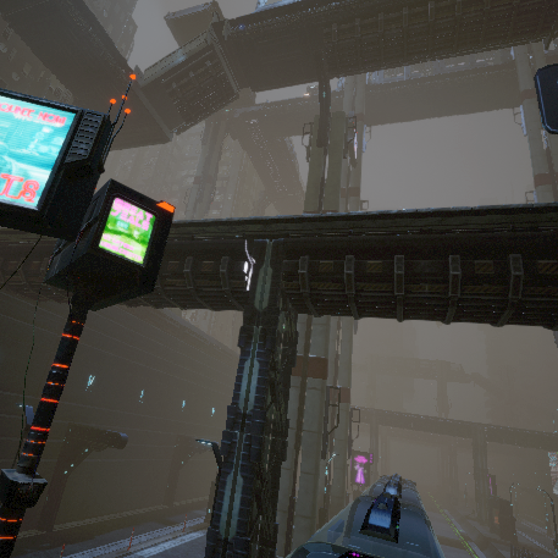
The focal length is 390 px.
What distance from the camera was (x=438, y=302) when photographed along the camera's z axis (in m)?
11.3

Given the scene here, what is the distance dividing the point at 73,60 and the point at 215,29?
31.3 feet

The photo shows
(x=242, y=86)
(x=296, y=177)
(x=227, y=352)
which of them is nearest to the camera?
(x=242, y=86)

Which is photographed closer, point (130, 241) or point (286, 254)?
point (130, 241)

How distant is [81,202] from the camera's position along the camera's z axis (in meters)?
4.86

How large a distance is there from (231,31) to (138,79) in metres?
7.05

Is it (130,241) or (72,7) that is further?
(72,7)

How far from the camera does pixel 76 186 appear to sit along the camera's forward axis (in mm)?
4563

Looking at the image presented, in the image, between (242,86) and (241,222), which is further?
(242,86)

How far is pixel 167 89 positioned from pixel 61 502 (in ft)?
84.8

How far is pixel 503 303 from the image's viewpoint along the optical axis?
1084 centimetres

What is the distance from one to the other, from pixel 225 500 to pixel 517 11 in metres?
26.0

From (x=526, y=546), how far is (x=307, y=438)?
39.1 metres

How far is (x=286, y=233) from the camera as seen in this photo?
12698 mm

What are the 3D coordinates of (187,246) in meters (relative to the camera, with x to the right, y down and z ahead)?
(-3.20, -1.15, 13.12)

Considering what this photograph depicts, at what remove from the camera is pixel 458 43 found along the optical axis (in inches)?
899

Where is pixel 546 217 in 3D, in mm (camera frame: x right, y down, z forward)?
(6549, -1550, 10389)

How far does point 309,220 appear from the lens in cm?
1170

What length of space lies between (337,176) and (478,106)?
27.5 m

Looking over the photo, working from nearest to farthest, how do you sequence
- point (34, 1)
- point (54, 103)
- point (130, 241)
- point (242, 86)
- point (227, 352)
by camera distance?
point (54, 103) < point (130, 241) < point (34, 1) < point (242, 86) < point (227, 352)

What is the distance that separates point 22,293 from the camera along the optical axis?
16.9m

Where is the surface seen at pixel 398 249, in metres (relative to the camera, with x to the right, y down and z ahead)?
(3.26, -0.85, 11.29)

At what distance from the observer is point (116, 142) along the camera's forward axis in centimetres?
2995
